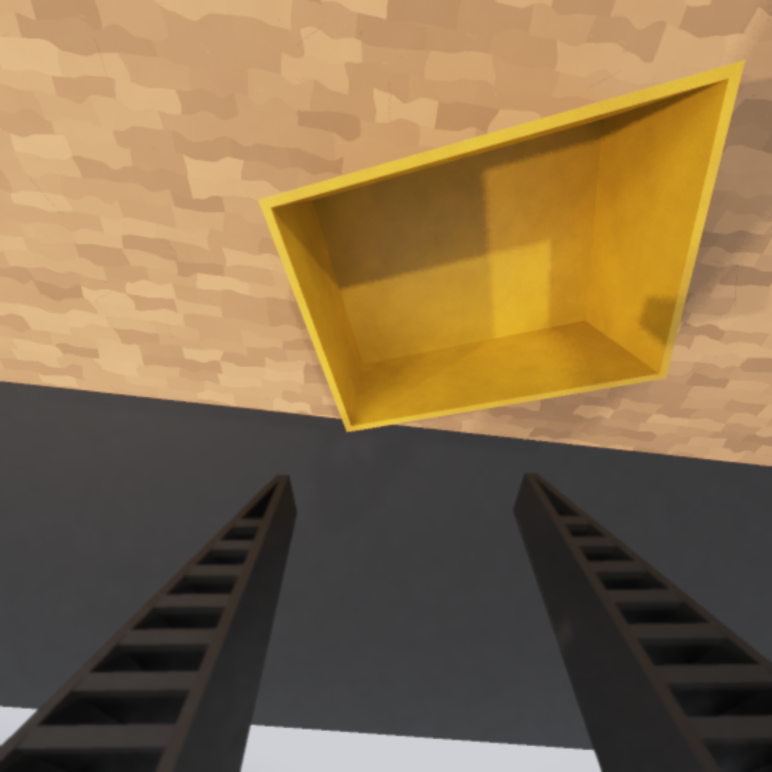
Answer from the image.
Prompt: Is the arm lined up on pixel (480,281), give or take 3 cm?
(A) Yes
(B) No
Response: (B) No

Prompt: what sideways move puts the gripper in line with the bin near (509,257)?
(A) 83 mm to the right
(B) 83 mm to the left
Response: (A) 83 mm to the right

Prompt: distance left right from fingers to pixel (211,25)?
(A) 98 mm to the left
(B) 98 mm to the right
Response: (A) 98 mm to the left

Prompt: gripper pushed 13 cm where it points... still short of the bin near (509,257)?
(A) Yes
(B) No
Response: (A) Yes

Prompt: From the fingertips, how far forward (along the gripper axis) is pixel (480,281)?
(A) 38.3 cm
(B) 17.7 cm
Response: (B) 17.7 cm

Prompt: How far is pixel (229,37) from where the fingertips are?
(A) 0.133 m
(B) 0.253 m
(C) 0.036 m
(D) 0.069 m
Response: (B) 0.253 m

